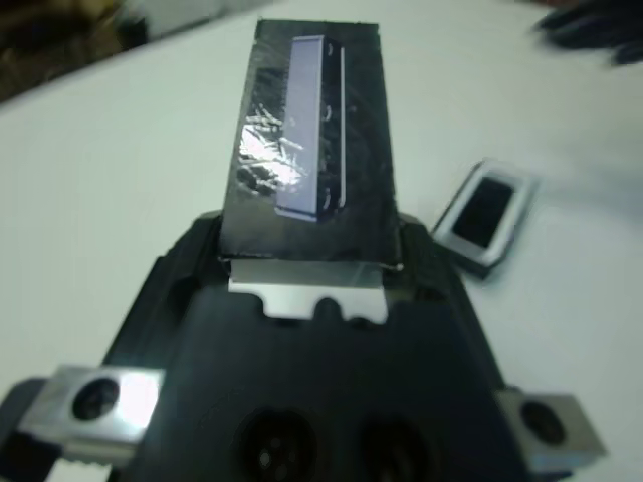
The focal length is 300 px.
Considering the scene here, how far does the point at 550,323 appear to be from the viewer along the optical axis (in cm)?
18.9

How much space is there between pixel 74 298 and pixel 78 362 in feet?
0.160

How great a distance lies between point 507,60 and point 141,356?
0.577 m

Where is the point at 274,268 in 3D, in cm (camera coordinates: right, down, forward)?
(-0.9, 0.8, 9.0)

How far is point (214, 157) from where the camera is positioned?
0.301 meters

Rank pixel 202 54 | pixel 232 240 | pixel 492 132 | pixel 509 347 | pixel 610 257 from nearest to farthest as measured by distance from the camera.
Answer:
pixel 232 240, pixel 509 347, pixel 610 257, pixel 492 132, pixel 202 54

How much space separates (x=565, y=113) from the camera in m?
0.337

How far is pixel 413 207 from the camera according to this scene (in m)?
0.252

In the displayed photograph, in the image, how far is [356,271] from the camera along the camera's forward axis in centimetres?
9.0

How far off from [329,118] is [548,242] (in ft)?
0.727

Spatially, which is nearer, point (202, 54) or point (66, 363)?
point (66, 363)

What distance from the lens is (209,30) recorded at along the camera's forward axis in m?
0.516

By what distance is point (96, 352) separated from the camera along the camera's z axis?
18.6 centimetres

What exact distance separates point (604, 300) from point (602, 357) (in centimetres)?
4.4

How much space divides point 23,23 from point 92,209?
7.013ft

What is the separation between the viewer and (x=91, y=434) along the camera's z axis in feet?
0.145

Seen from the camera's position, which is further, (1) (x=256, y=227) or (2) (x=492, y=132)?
(2) (x=492, y=132)

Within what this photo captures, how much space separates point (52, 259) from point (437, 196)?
320 millimetres

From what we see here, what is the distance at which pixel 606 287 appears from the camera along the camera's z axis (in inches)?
8.00

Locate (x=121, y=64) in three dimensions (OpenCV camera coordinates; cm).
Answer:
(-27.5, -26.8, 44.3)

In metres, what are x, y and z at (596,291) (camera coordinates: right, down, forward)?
(0.204, 0.034, 0.202)

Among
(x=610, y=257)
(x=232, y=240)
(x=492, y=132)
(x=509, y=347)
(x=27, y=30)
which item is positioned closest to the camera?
(x=232, y=240)
